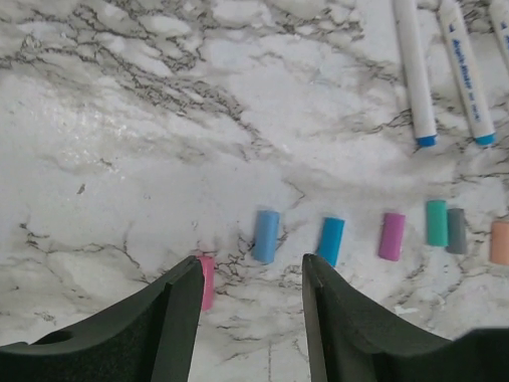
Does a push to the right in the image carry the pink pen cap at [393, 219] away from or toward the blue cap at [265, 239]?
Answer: Away from
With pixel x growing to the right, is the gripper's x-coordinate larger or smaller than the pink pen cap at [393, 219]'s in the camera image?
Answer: Smaller
